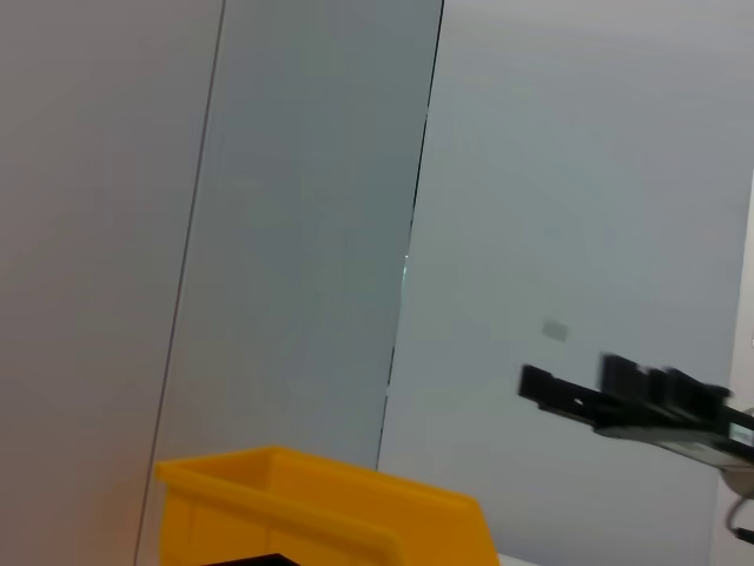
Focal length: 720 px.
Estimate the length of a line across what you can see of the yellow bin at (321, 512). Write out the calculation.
Real size ≈ 21.9 cm
Edges: (165, 506), (478, 506)
Size in the image = 478 - 165 = 313 px
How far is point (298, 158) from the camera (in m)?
0.70
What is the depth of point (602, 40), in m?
0.91
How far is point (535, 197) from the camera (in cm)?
90.9
